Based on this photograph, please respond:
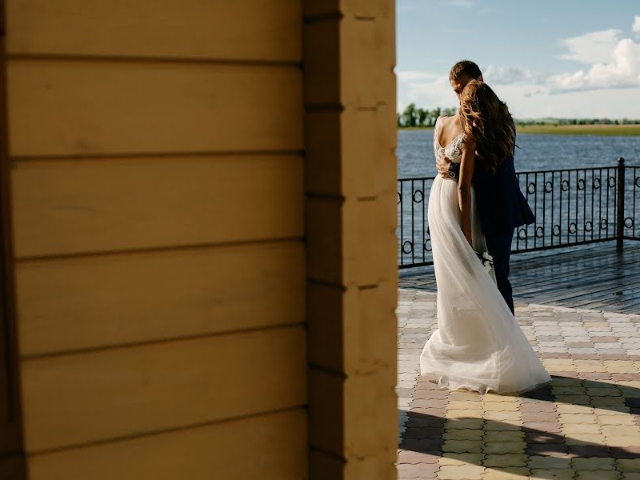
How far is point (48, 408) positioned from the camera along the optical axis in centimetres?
202

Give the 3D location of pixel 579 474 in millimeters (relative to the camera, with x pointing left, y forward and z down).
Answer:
(-1230, 4483, 1108)

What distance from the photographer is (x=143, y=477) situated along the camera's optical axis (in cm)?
217

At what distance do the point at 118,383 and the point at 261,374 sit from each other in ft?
1.18

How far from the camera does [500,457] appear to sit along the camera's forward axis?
15.4 ft

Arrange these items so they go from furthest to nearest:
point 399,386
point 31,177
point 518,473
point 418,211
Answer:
point 418,211 > point 399,386 > point 518,473 > point 31,177

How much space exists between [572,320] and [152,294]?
21.3 ft

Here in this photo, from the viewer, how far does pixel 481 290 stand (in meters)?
5.75

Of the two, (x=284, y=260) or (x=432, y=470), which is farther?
(x=432, y=470)

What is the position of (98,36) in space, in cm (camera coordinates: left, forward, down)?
(47, 201, -43)

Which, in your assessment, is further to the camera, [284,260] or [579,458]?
[579,458]

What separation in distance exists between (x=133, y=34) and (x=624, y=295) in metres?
8.01

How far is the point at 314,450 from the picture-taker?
2.34 metres

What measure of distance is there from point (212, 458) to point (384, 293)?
0.57 metres

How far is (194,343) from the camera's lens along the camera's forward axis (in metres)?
2.19

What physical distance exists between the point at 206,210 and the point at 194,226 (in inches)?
1.8

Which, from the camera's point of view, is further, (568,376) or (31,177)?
(568,376)

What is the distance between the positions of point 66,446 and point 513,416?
3.72 metres

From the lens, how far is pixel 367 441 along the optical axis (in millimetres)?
2307

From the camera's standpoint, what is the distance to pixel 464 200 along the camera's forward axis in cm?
578

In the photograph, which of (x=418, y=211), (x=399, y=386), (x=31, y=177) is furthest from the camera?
(x=418, y=211)

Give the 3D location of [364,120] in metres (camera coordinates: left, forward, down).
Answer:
(-0.10, 2.22, -0.28)

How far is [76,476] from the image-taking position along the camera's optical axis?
6.83ft
